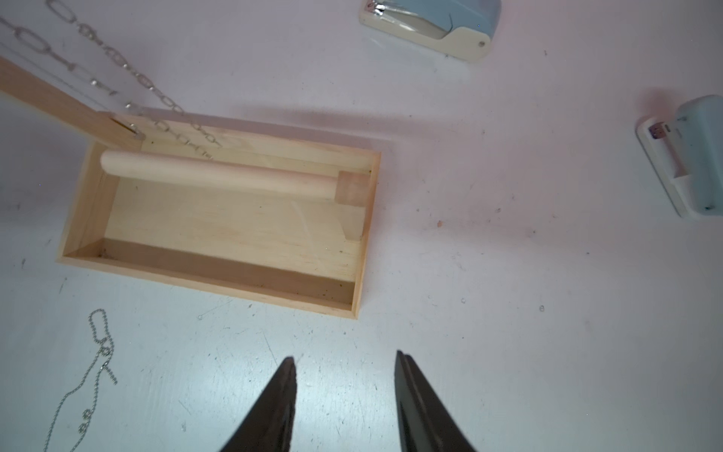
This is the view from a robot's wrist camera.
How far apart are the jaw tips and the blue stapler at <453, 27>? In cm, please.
From the end effector fingertips to the blue stapler at <453, 27> it is 32.0 cm.
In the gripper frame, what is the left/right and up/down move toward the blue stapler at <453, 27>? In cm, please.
The sideways and vertical offset from the gripper's axis to the blue stapler at <453, 27> is 10.8 cm to the right and 14.4 cm up.
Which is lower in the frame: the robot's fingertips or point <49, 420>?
In the frame, point <49, 420> appears lower than the robot's fingertips.
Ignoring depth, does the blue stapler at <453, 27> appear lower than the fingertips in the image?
No.
